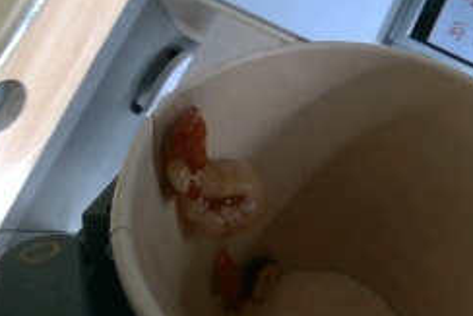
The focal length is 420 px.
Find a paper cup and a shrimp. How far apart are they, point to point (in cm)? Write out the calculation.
Paper cup: pixel (425, 233), depth: about 11.5 cm
Shrimp: pixel (214, 185), depth: about 9.5 cm
Difference across the image: about 5.6 cm
Depth difference = 11.5 - 9.5 = 2.0 cm
Straight-line distance = sqrt(difference across the image^2 + depth difference^2) = sqrt(5.6^2 + 2.0^2) = 5.9 cm
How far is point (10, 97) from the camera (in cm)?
34.7
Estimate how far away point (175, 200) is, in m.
0.089
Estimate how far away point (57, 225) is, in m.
1.810
